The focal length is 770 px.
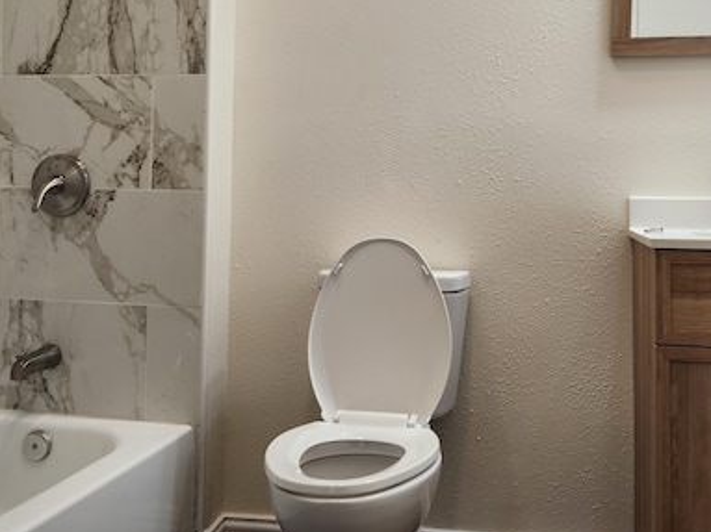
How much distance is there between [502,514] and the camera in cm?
211

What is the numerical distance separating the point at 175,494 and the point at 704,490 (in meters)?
1.24

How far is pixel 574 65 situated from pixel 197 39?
3.29 feet

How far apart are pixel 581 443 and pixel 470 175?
30.4 inches

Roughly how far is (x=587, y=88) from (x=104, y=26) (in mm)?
1308

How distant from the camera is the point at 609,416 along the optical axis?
205 centimetres

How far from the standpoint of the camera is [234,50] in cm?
218

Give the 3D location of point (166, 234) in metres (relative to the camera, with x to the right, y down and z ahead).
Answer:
(-0.51, -0.09, 2.05)

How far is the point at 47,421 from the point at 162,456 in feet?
1.22

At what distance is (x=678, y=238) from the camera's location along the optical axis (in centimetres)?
161

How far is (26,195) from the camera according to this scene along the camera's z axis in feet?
6.97

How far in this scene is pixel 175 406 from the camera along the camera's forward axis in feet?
6.84

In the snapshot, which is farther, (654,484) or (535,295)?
(535,295)

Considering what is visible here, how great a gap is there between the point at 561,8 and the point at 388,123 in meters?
0.55

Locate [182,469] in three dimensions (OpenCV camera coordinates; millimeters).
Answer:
(-443, 520, 2027)

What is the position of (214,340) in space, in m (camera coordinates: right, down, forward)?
(-0.39, 0.20, 2.14)

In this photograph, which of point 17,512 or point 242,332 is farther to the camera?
point 242,332

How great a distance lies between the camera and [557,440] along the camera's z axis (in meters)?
2.08

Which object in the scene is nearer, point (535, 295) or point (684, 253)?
point (684, 253)

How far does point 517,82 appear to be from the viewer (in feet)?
6.65

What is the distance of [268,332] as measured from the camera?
2218mm
